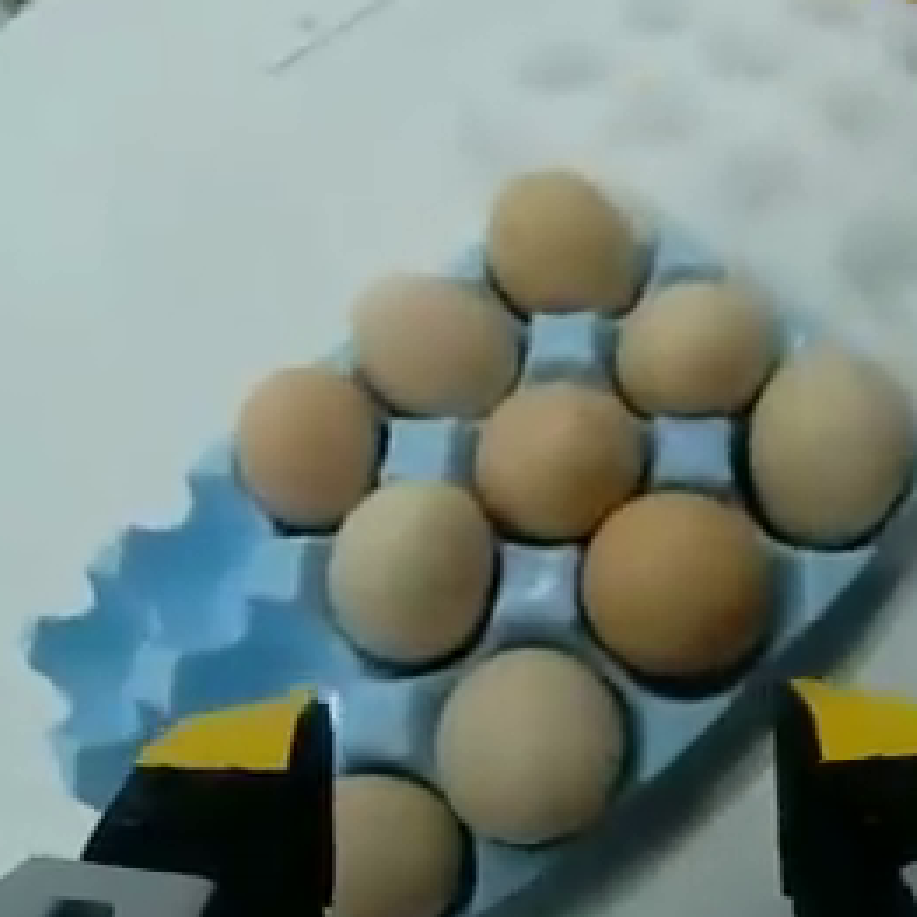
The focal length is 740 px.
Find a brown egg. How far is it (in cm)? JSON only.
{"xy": [565, 446], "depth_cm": 16.4}
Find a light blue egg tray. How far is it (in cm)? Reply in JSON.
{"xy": [208, 617], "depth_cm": 17.7}
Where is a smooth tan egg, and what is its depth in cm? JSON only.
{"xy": [533, 722], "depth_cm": 13.2}
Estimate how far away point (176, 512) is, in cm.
23.9
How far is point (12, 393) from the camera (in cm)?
29.6
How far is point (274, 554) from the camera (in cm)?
17.7
